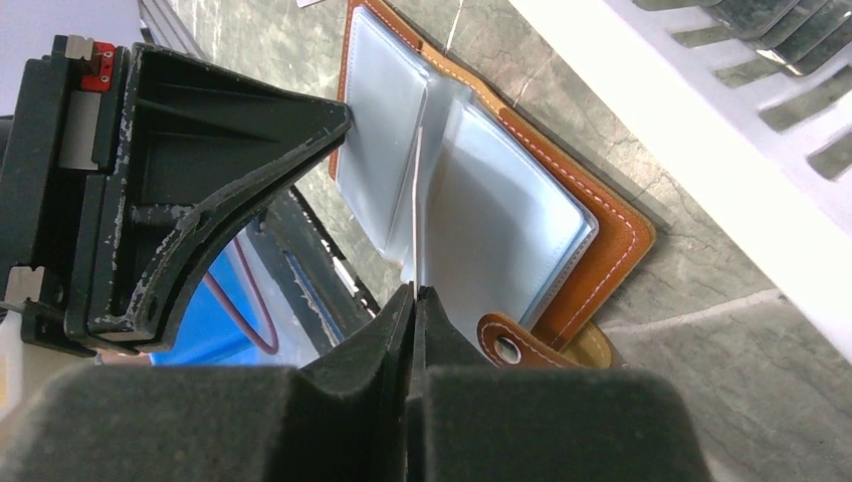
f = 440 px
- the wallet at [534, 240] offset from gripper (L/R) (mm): right: 36
